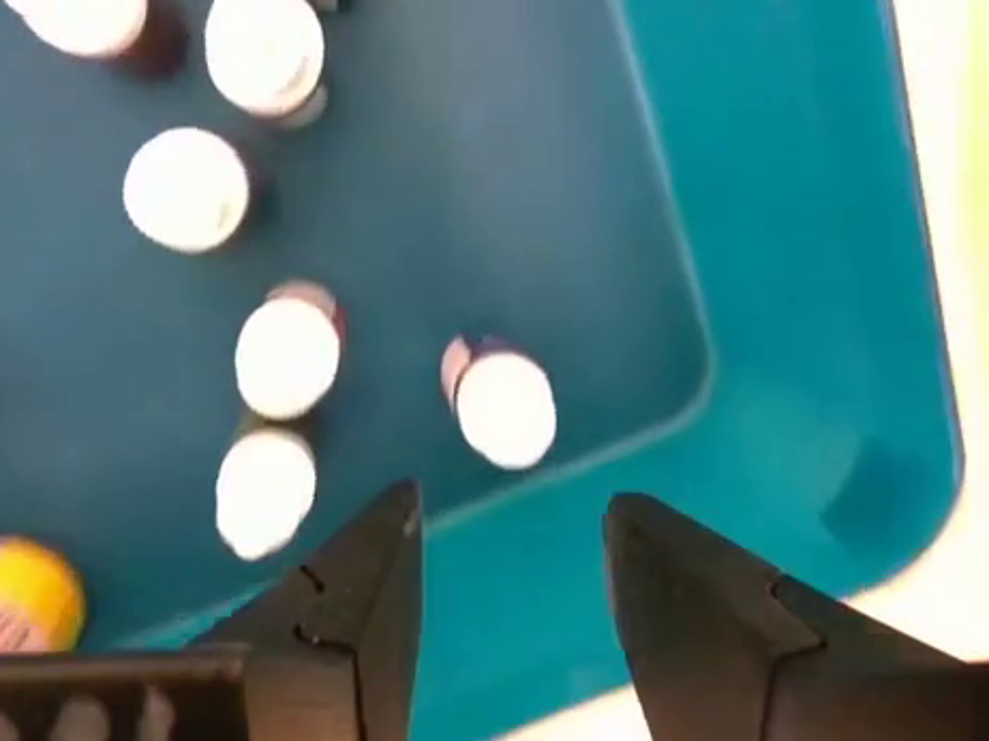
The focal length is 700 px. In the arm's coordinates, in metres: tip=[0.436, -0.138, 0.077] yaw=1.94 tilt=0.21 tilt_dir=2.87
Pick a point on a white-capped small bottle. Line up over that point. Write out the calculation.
White-capped small bottle: pixel (504, 403)
Spot straight below the gripper: (503, 479)
Gap right in the image: about 0.001 m
Gap up in the image: about 0.014 m
Image right, in the arm's axes = (cos(yaw), sin(yaw)) = (cos(1.94), sin(1.94)) = (-0.361, 0.933)
Image up, in the arm's axes = (-sin(yaw), cos(yaw)) = (-0.933, -0.361)
Move = gap right * image right + gap up * image up = 0.001 * (-0.361, 0.933) + 0.014 * (-0.933, -0.361) = (-0.013, -0.004) m
Target = tip + move = (0.436, -0.138) + (-0.013, -0.004) = (0.423, -0.142) m
Length of the move = sqrt((-0.013)^2 + (-0.004)^2) = 0.014 m
Already lined up (within 0.02 m)? 0.014 < 0.02, so yes
